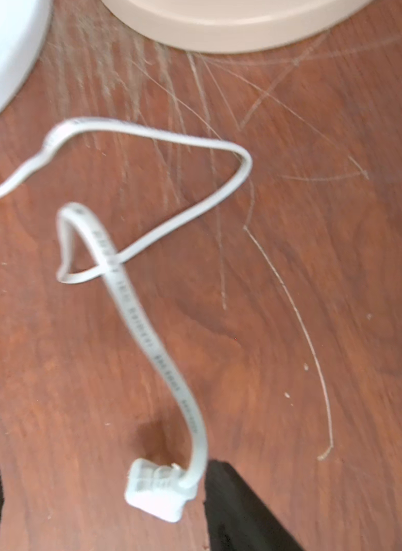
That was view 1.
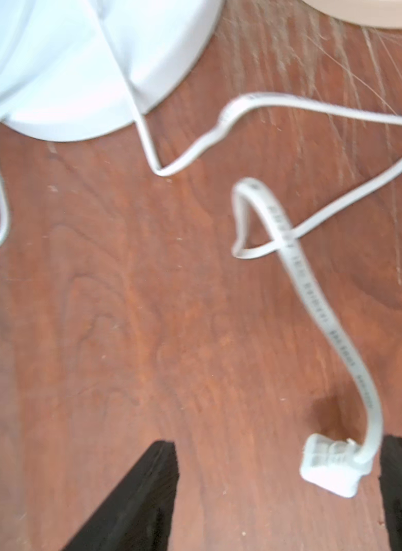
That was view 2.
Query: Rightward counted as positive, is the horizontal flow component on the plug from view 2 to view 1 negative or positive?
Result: negative
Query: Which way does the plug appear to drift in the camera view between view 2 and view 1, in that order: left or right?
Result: left
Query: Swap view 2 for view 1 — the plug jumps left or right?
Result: left
